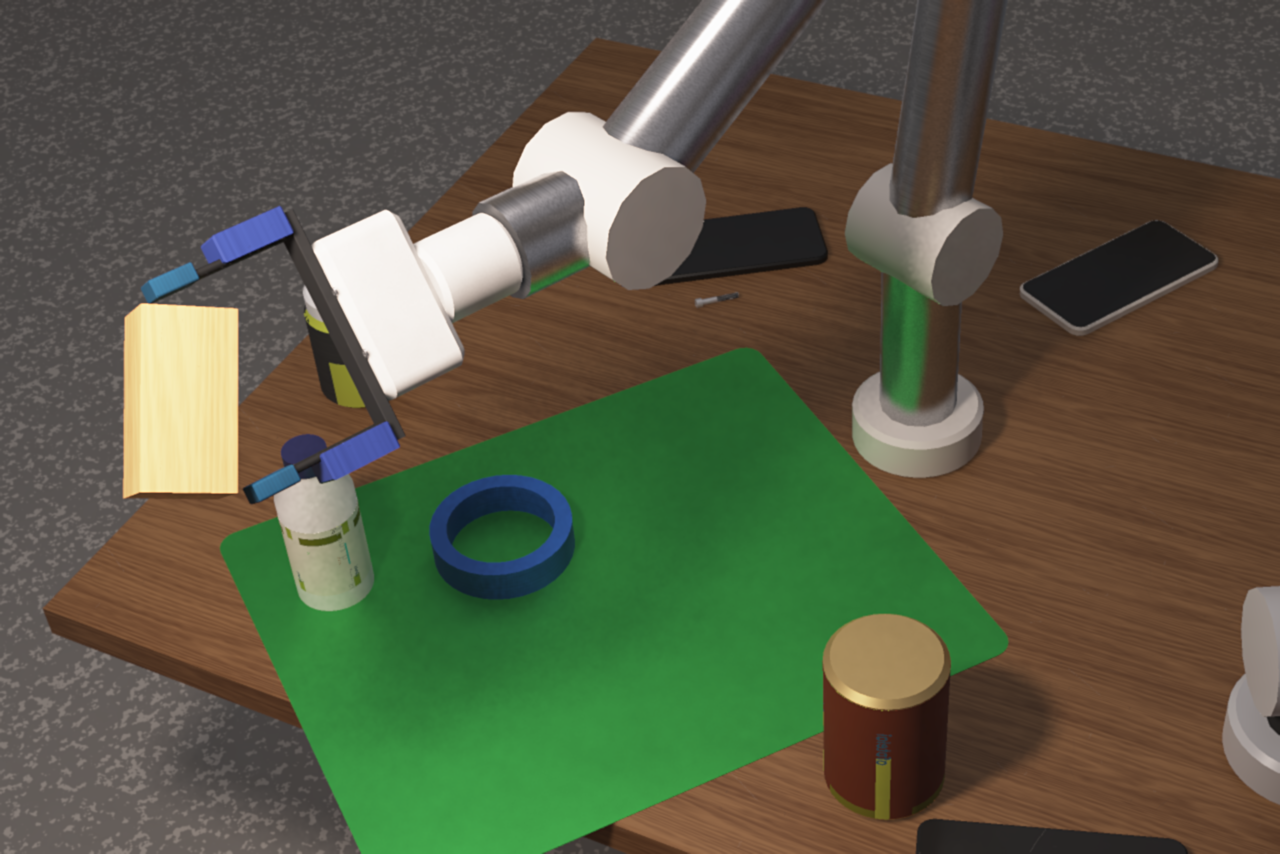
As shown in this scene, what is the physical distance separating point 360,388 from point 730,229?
0.698m

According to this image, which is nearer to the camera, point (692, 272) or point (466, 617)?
point (466, 617)

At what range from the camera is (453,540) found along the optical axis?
140.0 cm

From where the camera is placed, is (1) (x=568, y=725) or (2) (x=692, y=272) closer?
(1) (x=568, y=725)

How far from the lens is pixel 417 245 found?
1007mm

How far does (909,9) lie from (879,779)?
84.47 inches

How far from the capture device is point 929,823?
1181 millimetres

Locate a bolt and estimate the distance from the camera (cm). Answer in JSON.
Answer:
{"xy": [715, 299], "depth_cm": 158.0}

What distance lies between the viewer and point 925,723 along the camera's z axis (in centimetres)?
113.9

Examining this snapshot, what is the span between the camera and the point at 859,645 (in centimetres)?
115.5

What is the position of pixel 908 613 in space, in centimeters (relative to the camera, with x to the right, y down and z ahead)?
(17.9, 12.4, 131.9)

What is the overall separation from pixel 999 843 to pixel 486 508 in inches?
17.62

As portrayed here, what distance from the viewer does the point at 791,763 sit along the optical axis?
123.2 cm

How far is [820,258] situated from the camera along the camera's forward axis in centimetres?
160.9

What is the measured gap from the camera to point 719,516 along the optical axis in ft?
4.596

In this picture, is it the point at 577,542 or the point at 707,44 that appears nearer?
the point at 707,44

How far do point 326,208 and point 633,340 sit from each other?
134.4 cm

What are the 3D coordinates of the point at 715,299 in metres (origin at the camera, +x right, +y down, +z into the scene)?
(0.060, -0.102, 1.580)
